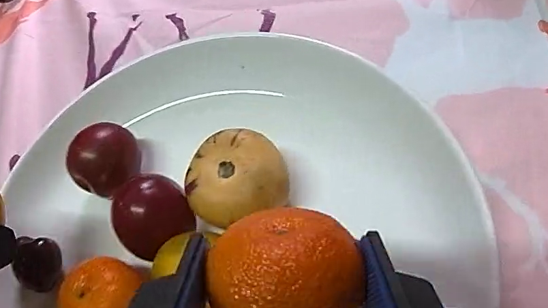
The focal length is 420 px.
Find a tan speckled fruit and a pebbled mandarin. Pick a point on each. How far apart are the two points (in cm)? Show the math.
Tan speckled fruit: at (237, 175), depth ≈ 17.0 cm
Pebbled mandarin: at (285, 282), depth ≈ 9.8 cm
Difference across the image ≈ 2.8 cm
Depth difference = 17.0 − 9.8 = 7.2 cm
Total distance = √(difference across the image² + depth difference²) = √(2.8² + 7.2²) = 7.7 cm
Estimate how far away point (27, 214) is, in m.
0.206
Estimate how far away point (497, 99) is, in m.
0.196
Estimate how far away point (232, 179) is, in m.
0.170
